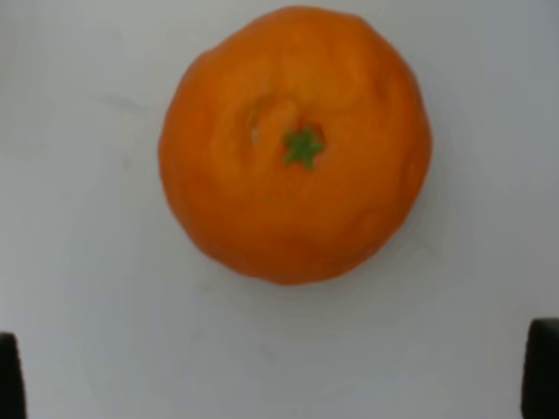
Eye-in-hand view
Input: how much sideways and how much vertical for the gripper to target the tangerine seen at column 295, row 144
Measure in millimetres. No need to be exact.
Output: right by 7 millimeters, then up by 27 millimeters
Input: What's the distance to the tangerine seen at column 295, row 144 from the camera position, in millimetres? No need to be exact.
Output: 154 millimeters
